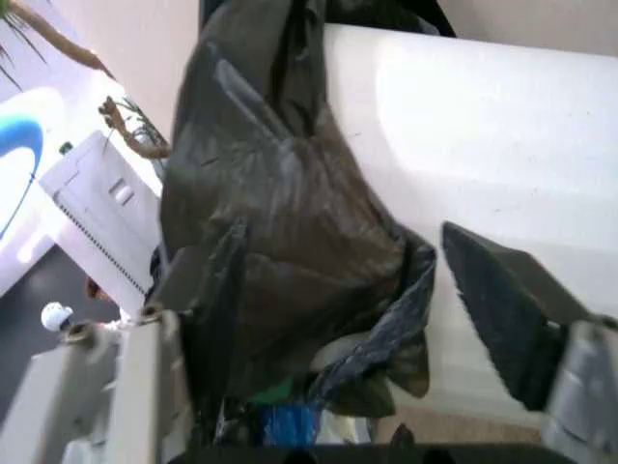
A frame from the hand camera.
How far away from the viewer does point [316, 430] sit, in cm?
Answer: 71.7 centimeters
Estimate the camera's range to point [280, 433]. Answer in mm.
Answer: 742 millimeters
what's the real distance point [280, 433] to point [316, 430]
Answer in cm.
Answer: 8.9 centimeters
